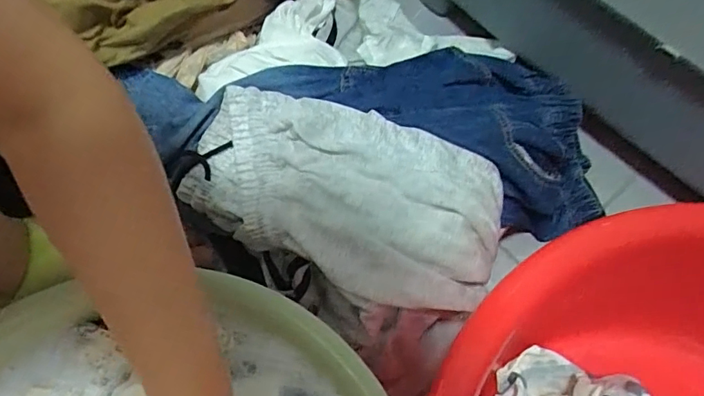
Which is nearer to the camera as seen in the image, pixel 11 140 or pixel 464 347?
pixel 11 140

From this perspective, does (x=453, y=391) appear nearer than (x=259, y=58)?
Yes

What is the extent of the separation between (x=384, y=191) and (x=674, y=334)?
311 mm

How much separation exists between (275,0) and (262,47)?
0.076 m

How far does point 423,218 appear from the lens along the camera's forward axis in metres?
0.410

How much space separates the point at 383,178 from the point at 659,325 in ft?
0.976

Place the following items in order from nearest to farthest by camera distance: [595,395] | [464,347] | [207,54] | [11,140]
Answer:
[11,140]
[464,347]
[595,395]
[207,54]

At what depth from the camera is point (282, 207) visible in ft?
1.352

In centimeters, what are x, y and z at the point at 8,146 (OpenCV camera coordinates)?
(-17.9, -2.7, 25.4)

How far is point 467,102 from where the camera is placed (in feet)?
1.549

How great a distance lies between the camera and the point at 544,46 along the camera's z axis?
0.647m

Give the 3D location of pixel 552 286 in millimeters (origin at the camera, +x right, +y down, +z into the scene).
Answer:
(145, 64, 354)

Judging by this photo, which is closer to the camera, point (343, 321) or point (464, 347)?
point (464, 347)

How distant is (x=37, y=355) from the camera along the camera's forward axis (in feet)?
1.173

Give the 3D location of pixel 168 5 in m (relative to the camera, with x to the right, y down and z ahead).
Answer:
(-0.177, -0.187, 0.474)

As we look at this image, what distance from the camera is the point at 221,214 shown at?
45.6 cm

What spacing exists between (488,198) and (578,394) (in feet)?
0.592

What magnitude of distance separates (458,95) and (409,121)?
2.57 inches

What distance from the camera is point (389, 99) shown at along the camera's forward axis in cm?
46.7

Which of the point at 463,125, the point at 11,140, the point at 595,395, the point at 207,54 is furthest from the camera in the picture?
the point at 207,54

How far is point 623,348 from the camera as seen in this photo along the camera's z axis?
0.482 m

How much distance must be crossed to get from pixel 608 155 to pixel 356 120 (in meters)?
0.319

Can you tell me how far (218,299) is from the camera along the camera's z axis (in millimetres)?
372
